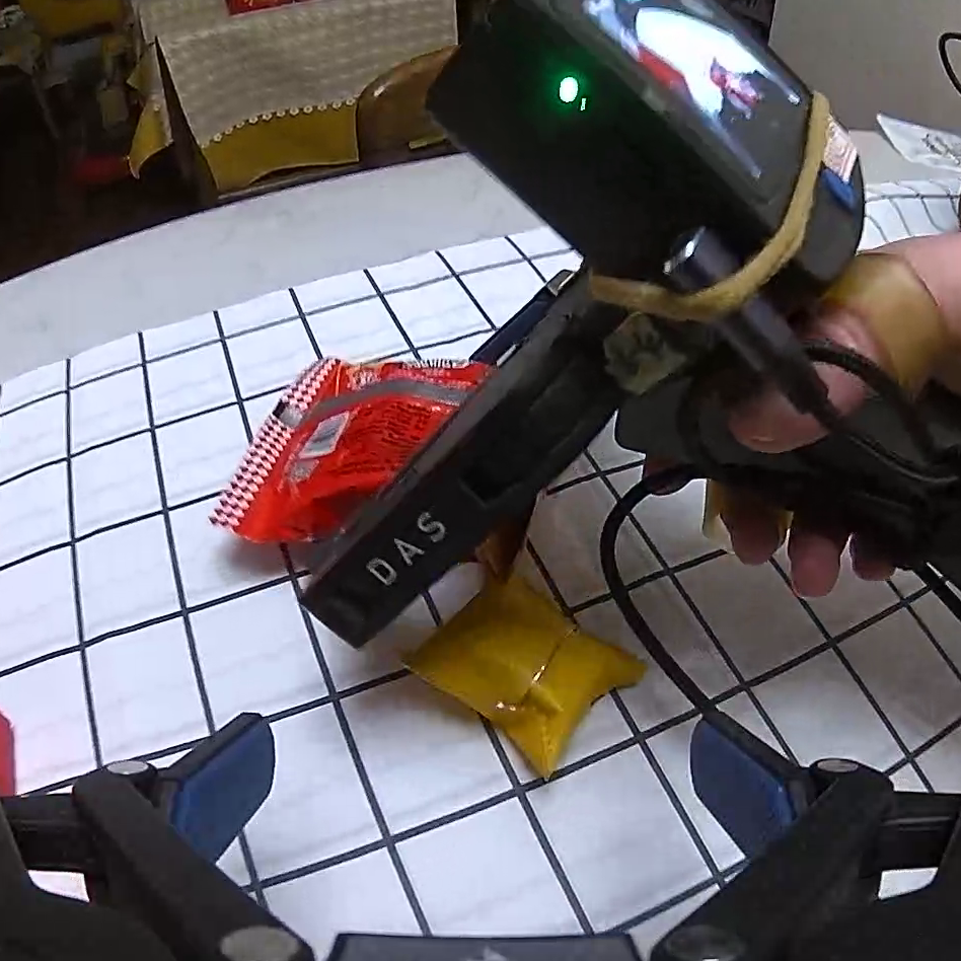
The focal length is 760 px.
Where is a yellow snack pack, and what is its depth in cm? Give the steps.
Position in the image: (511, 656)
Edges: (460, 611), (584, 714)
Size in the image = √((584 − 460)² + (714 − 611)²) = 161 px
Physical size ≈ 4.6 cm
Distance = focal length × physical size / size in the image = 760 × 4.6 / 161 = 21.7 cm
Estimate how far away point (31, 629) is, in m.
0.229
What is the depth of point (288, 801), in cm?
19.8
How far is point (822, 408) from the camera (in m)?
0.120
